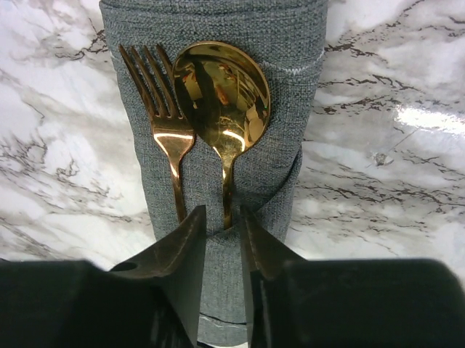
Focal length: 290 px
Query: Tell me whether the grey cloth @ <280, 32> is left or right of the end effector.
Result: right
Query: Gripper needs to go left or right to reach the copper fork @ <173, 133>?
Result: left
